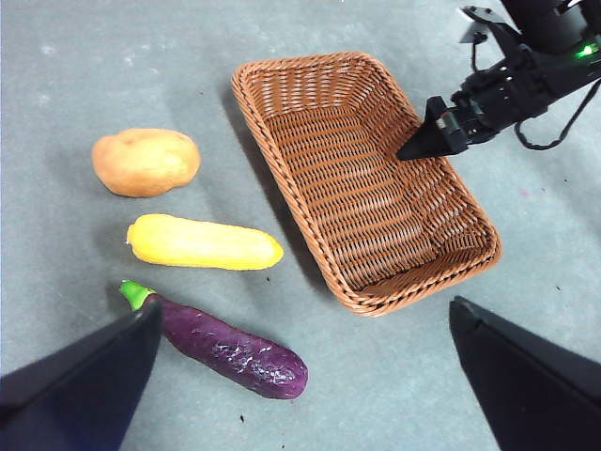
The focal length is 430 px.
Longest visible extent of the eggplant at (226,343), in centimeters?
Somewhere around 15.5 centimeters.
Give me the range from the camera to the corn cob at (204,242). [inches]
14.5 inches from the camera.
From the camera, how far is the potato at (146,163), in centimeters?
Close to 37.6 centimeters.
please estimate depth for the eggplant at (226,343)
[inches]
Maybe 13.1 inches.
